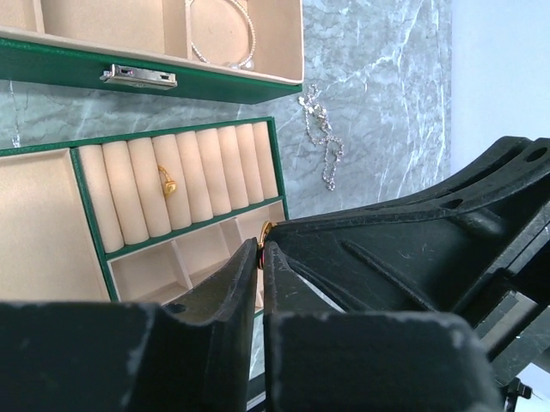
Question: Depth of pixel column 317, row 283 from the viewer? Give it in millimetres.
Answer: 147 mm

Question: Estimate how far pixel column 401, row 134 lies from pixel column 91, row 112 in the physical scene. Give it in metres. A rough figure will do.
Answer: 0.38 m

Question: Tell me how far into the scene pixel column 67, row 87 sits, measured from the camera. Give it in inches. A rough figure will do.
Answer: 8 in

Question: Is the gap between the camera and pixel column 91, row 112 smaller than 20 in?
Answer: yep

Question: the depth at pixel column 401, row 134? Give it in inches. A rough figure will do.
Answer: 18 in

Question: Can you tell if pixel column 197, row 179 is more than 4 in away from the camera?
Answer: yep

